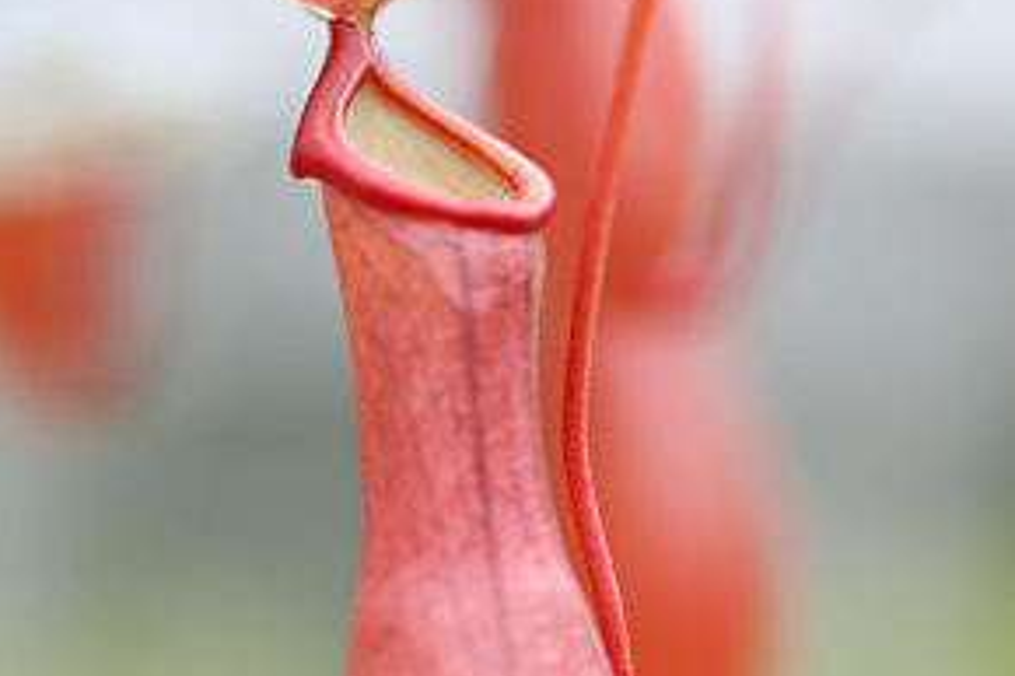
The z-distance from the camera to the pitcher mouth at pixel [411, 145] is 18.3 centimeters.
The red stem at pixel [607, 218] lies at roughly 18.1 centimeters from the camera.
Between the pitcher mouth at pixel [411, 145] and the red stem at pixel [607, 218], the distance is 1.1 centimeters.
